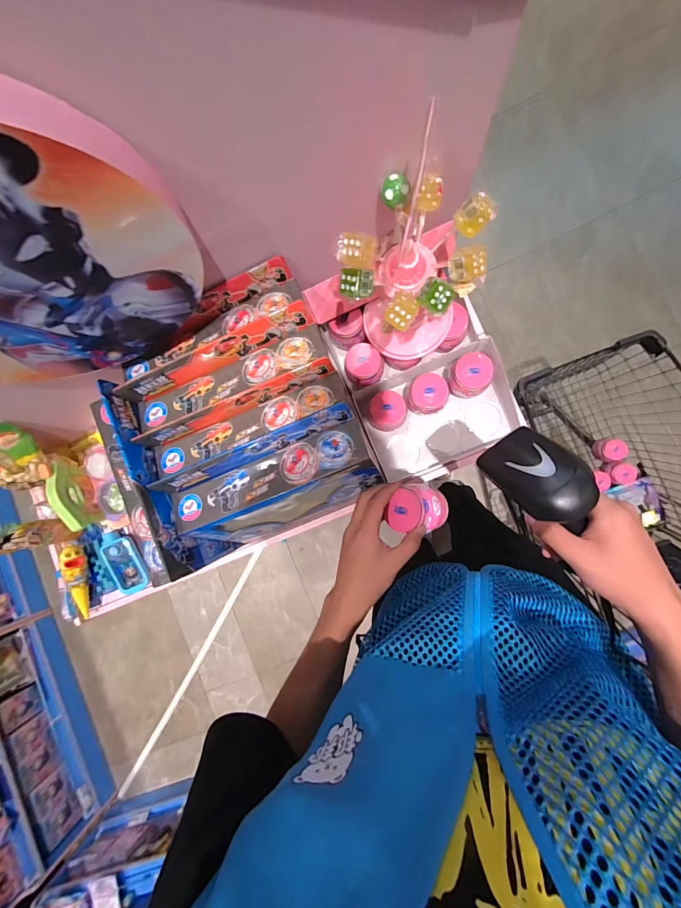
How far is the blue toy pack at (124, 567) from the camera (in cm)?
68.8
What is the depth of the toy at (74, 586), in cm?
66.4
